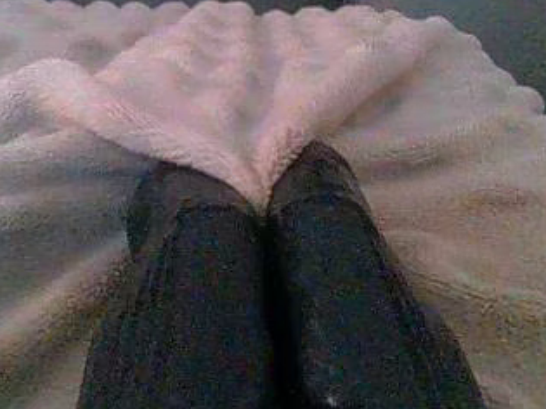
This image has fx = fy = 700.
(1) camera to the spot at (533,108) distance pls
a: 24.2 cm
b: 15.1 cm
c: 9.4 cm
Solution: b: 15.1 cm
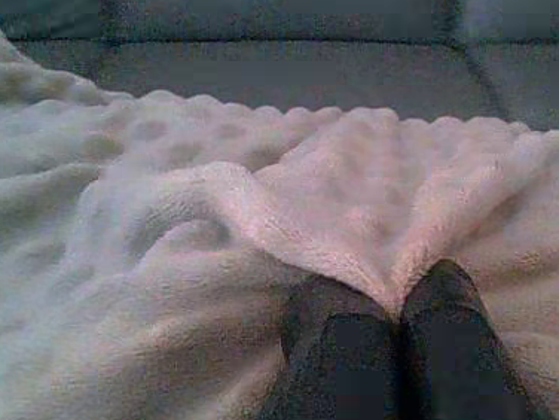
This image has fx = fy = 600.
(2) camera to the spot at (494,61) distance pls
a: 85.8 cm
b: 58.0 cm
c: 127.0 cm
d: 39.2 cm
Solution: a: 85.8 cm
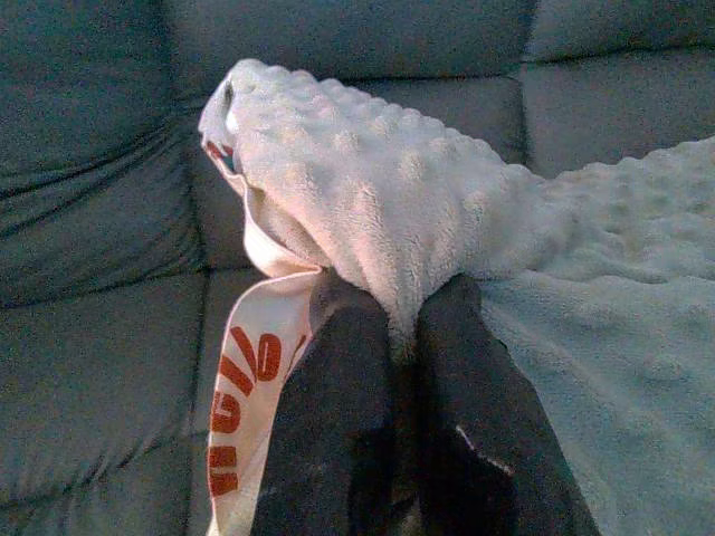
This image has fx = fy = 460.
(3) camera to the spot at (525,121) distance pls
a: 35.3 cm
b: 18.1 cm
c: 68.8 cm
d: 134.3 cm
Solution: c: 68.8 cm
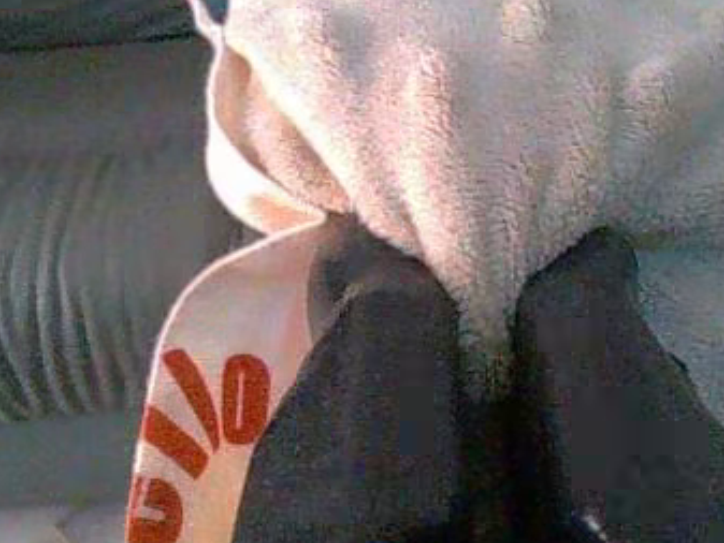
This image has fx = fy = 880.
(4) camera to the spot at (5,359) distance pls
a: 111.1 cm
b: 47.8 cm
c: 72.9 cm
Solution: c: 72.9 cm
